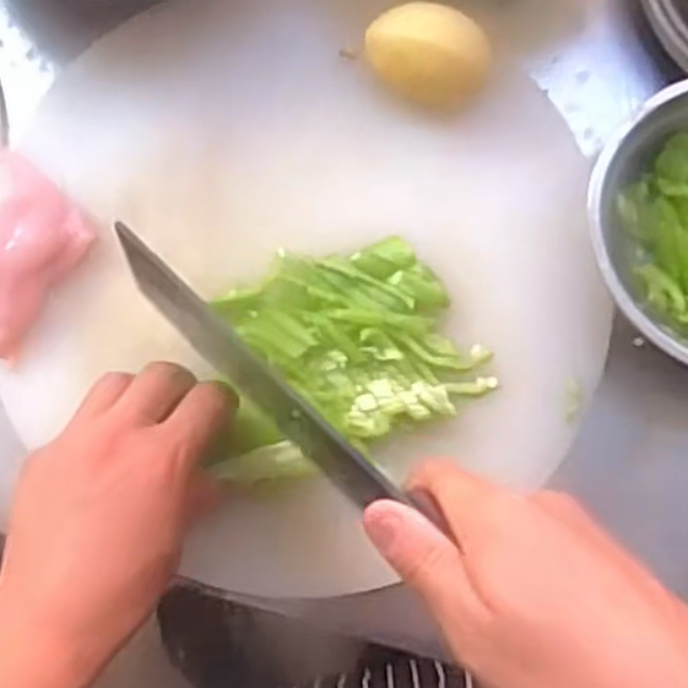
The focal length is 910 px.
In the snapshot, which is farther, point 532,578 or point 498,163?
point 498,163

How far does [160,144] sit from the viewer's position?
55.0 cm

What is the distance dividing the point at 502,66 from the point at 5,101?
320mm

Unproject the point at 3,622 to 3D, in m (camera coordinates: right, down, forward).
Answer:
(-0.151, 0.122, 0.401)

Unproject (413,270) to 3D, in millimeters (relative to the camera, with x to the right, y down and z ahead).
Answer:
(40, -44, 539)

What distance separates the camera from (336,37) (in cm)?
57.2

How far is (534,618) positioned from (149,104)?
36.9 centimetres

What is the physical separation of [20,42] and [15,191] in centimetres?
12.4

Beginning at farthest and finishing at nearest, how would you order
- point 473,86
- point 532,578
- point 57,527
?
point 473,86
point 57,527
point 532,578

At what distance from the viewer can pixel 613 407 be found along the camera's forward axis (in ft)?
1.804

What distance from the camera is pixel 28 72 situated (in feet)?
1.831

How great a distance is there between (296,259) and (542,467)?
18.4 centimetres

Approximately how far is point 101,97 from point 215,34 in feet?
0.273

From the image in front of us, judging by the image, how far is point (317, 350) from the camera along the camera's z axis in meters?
0.532

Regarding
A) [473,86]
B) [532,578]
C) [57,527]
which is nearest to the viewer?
[532,578]

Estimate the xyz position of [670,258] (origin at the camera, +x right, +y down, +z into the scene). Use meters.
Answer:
(0.190, -0.053, 0.566)

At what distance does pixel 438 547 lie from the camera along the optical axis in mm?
376

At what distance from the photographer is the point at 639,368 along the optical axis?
1.808 feet

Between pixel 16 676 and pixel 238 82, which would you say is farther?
pixel 238 82

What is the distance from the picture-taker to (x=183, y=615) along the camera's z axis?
1.375 meters

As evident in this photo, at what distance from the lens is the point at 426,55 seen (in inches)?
20.38

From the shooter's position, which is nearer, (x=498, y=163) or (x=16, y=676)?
(x=16, y=676)

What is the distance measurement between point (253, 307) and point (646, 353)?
22.6 centimetres
